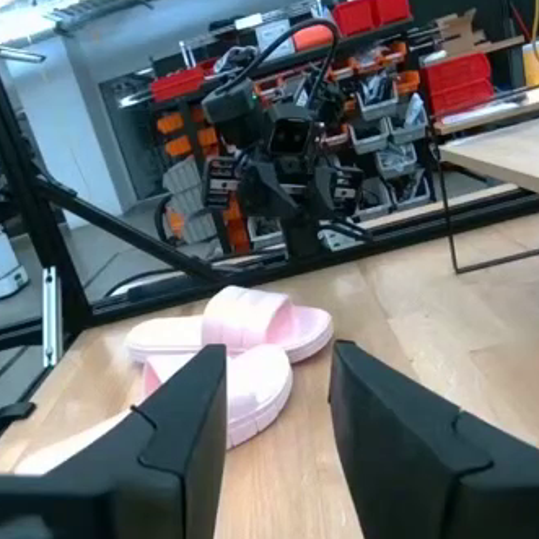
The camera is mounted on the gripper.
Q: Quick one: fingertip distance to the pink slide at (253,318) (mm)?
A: 420
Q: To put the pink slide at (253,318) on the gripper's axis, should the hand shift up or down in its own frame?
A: down
